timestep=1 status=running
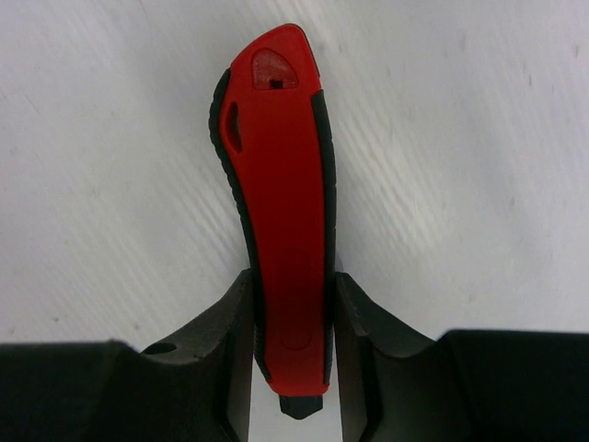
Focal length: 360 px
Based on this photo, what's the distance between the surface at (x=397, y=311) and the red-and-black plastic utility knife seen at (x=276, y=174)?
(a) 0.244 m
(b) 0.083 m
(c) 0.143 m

b

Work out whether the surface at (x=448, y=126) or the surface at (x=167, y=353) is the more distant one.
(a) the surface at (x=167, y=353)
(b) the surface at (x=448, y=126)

b

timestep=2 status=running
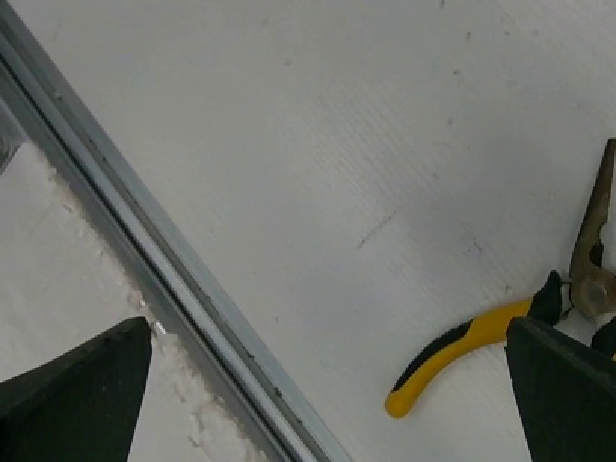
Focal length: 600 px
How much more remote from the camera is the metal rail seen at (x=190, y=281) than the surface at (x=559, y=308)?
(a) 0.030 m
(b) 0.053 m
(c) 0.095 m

c

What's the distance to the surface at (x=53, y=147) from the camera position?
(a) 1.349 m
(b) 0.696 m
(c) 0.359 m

c

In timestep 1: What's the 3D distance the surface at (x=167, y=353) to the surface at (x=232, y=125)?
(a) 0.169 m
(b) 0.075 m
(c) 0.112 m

b

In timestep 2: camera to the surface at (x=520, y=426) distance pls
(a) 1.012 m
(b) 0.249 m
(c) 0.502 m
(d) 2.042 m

b

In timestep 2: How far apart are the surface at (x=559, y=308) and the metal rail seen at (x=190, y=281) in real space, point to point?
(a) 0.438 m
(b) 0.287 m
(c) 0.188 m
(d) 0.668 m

c

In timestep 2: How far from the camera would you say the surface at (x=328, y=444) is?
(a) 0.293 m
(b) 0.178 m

a

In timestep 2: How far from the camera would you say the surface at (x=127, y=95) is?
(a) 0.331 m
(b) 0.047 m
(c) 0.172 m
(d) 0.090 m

a

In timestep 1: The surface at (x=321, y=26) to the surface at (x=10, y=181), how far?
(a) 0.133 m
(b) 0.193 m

a

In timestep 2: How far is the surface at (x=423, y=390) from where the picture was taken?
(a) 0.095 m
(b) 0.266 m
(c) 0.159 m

b

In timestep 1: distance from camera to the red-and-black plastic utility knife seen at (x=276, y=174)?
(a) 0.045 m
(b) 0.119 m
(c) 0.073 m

b

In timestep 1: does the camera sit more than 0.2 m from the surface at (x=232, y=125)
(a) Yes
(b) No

b

